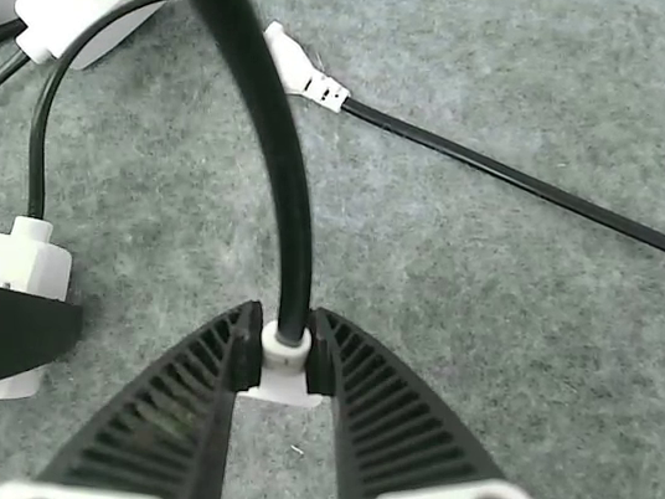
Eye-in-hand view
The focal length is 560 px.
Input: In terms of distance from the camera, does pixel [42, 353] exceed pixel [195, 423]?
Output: yes
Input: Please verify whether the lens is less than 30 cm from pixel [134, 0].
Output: yes
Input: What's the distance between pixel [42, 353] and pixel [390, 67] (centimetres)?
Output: ~15.2 cm
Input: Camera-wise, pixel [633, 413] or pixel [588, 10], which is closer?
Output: pixel [633, 413]
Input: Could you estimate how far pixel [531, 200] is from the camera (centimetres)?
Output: ~19.6 cm
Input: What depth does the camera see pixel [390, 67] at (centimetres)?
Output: ~21.0 cm
